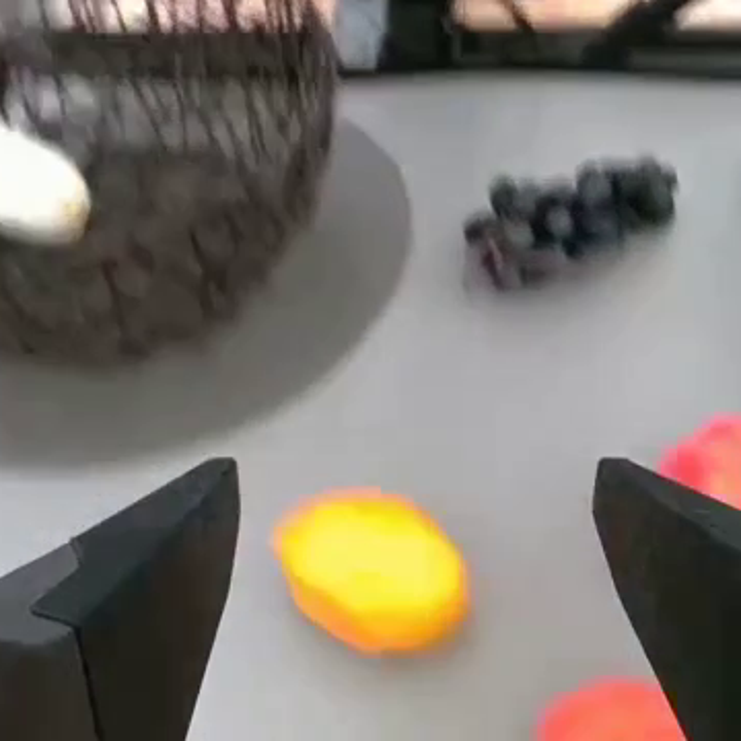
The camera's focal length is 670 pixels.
Relative to the gripper's current aim, how far over and up or down is the yellow-orange fruit? Tell me briefly.
3 millimeters to the left and 96 millimeters down, roughly.
I want to know the distance between the gripper fingertips and the grapes. Tell me briefly.
approx 293 millimeters
What distance separates the yellow-orange fruit from the camera? Tell me briefly.
Depth: 244 millimeters.
